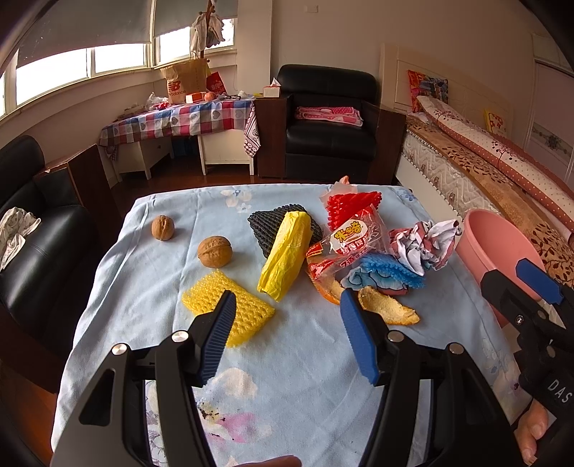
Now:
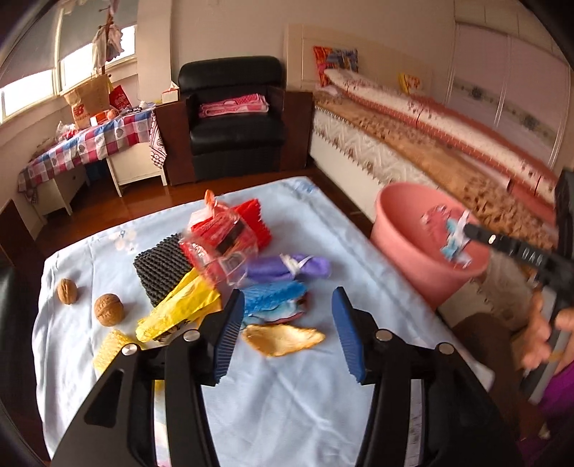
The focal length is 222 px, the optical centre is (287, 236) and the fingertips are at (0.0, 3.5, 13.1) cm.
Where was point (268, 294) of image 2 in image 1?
[384, 264]
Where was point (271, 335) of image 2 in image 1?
[376, 303]
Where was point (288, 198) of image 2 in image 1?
[395, 201]
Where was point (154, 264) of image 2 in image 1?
[272, 223]
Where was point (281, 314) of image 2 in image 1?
[390, 284]
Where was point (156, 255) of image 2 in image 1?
[275, 217]
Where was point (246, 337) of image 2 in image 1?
[360, 296]
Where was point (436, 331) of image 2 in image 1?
[499, 336]
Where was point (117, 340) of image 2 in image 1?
[220, 279]
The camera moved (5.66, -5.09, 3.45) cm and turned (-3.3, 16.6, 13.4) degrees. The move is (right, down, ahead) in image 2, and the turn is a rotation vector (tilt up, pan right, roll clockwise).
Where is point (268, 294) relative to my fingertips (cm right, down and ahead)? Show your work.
Same point in image 1: (384, 264)
Lens distortion: small
Without the rotation = (384, 264) rotated by (3.3, -16.6, -13.4) degrees = (317, 235)
Shift in y = 235 - 294 = -59 px
Pixels from centre = 235 - 236 = -1 px
Depth = (focal length * move down - pixels from centre * move ahead) / shift = (222 * (-5.09) - (-1) * 3.45) / (-59) = (-1129.98 - (-3.45)) / (-59) = -1126.53 / (-59) = 19.1 cm
Right of the camera = (x - centre x) * depth / focal length = (268 - 287) * 19.1 / 222 = -1.6 cm
Down from the camera = (y - centre y) * depth / focal length = (294 - 236) * 19.1 / 222 = 5.0 cm
Offset = (right, down, depth) - fingertips = (-1.6, 5.0, 19.1) - (0.0, 3.5, 13.1) = (-1.6, 1.5, 6.0) cm
Would the fingertips close on that exact spot? no
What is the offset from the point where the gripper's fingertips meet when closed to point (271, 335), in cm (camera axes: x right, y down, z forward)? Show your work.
Same point in image 1: (376, 303)
Lens distortion: small
Without the rotation = (376, 303) rotated by (3.3, -16.6, -13.4) degrees = (317, 272)
Shift in y = 272 - 335 = -63 px
Pixels from centre = 272 - 236 = 36 px
Depth = (focal length * move down - pixels from centre * move ahead) / shift = (222 * (-5.09) - 36 * 3.45) / (-63) = (-1129.98 - 124.2) / (-63) = -1254.18 / (-63) = 19.9 cm
Right of the camera ≈ -1.6 cm
Down from the camera ≈ 9.5 cm
Offset = (right, down, depth) - fingertips = (-1.6, 9.5, 19.9) - (0.0, 3.5, 13.1) = (-1.6, 6.0, 6.8) cm
Would the fingertips close on that exact spot? no
